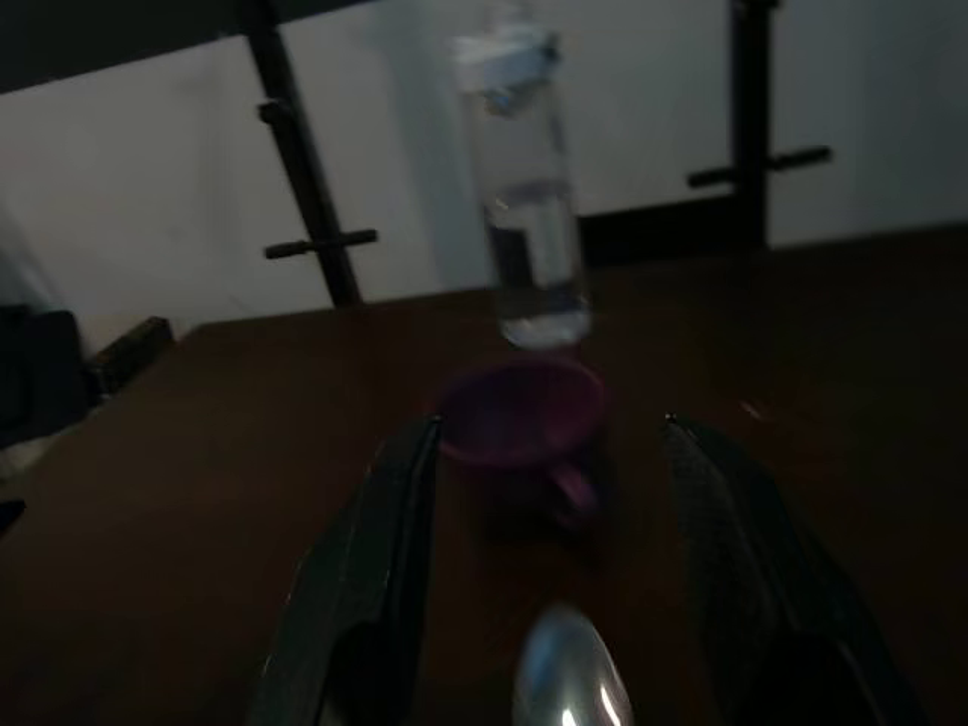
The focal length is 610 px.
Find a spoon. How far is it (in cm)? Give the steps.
Position in the image: (555, 684)
Edge pixels: (519, 666), (614, 666)
Apparent span = 614 − 519 = 95 px
True span ≈ 3.5 cm
Depth = focal length × true span ÷ apparent span = 610 × 3.5 ÷ 95 = 22.5 cm
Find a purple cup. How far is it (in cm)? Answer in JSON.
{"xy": [522, 416], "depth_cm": 35.2}
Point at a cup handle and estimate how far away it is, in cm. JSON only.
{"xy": [580, 505], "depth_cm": 26.2}
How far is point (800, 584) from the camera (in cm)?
7.1
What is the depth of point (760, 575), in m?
0.07
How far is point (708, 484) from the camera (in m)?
0.09
